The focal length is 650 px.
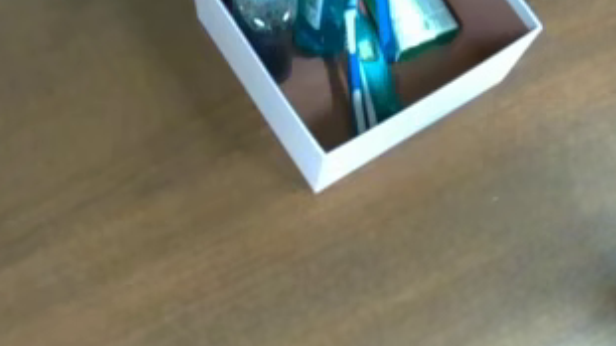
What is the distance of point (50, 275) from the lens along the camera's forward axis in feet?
1.620

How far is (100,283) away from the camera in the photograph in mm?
494

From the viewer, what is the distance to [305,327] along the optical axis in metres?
0.493

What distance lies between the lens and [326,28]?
526 millimetres

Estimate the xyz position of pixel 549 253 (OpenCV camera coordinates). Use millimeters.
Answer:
(194, 65, 520)

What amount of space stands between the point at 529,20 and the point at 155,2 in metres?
0.312

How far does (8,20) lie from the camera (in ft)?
1.835

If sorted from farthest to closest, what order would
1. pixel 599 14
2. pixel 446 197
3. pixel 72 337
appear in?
pixel 599 14
pixel 446 197
pixel 72 337

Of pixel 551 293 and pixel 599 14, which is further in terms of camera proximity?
pixel 599 14

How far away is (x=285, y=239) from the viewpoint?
1.681 ft

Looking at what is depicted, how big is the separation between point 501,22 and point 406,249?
193mm

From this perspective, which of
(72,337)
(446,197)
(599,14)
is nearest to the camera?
(72,337)

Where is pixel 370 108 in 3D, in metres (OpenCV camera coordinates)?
(0.051, -0.053, 0.538)

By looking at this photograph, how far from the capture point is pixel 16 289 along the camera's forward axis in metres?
0.489

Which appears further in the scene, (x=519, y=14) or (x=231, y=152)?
(x=231, y=152)

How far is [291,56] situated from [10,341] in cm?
31.0

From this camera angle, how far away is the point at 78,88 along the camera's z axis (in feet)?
1.781

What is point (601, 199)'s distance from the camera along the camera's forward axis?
537mm

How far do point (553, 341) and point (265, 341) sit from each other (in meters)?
0.224

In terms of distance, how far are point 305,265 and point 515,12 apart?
250 mm

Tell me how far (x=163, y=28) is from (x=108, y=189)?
0.494 ft

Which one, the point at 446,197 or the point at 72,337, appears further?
the point at 446,197

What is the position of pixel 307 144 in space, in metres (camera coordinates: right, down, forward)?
(-0.001, -0.020, 0.455)
